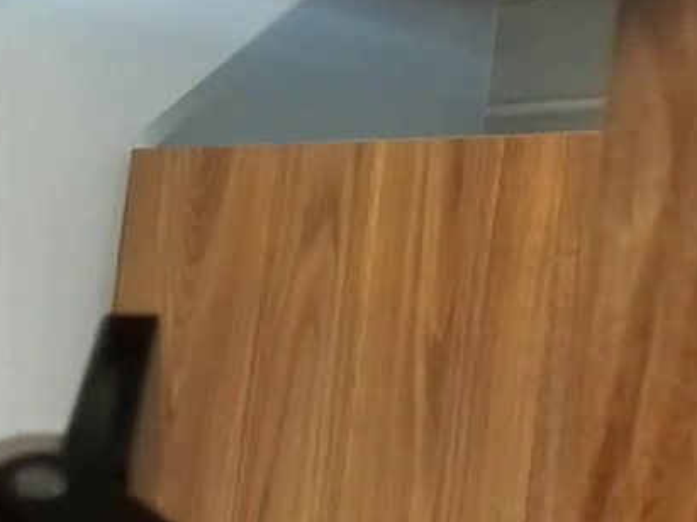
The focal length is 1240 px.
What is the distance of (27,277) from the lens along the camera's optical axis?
2.734 ft

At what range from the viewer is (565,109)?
40.20 inches

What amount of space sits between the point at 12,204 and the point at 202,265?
156 millimetres

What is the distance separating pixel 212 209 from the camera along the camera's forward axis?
759mm

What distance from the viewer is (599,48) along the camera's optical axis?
0.98 m

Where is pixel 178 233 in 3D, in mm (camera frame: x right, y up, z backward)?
(-109, 18, -790)

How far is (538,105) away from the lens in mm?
1046

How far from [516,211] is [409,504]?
0.15 meters

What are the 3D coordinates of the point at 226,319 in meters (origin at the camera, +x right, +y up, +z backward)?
(-0.073, -0.034, -0.732)

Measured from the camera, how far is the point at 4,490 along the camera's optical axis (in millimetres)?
113

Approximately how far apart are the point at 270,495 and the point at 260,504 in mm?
12

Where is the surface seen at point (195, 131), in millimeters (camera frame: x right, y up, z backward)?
(-113, 96, -906)

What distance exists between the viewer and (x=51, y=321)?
844 mm

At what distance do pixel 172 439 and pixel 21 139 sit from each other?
232mm

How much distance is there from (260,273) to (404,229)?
127 millimetres

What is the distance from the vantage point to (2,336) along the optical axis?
0.82 metres

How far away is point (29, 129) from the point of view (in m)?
0.83
